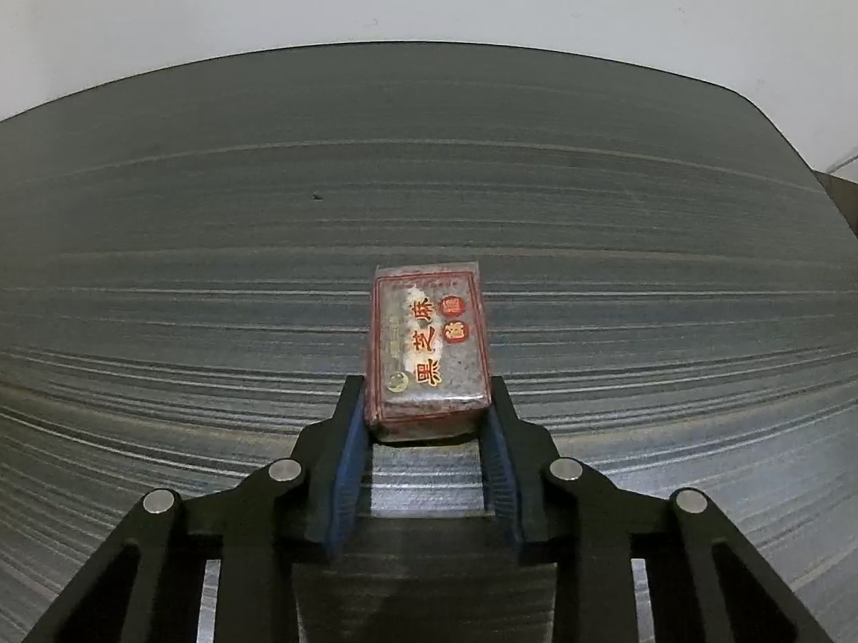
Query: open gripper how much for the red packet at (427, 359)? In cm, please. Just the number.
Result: 3.1
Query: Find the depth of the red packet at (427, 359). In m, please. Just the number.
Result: 0.111
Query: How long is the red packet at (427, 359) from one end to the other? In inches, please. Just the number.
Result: 2.0
